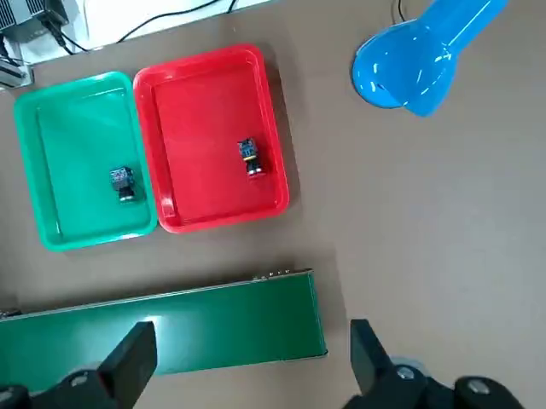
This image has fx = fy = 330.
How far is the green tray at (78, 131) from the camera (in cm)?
67.0
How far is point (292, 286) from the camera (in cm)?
59.8
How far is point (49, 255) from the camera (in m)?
0.716
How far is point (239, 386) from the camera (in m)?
0.684
